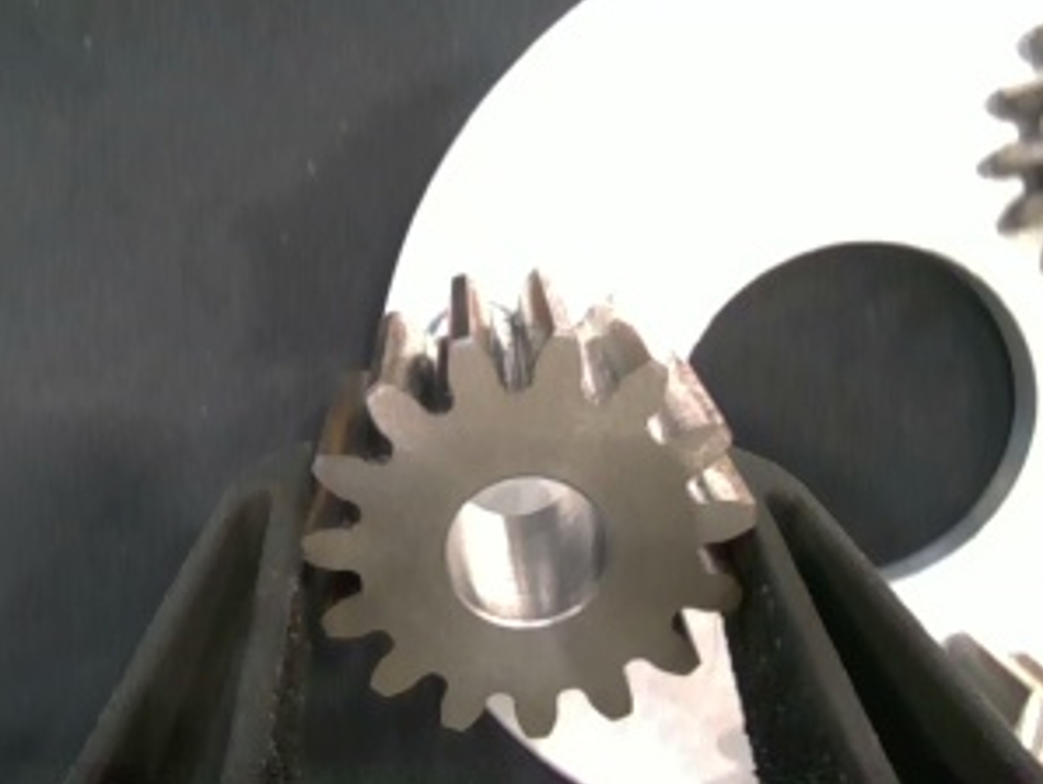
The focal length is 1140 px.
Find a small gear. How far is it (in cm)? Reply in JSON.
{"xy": [523, 449], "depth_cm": 10.1}
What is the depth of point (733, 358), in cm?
16.7
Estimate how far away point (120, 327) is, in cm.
17.5
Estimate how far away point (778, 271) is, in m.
0.163
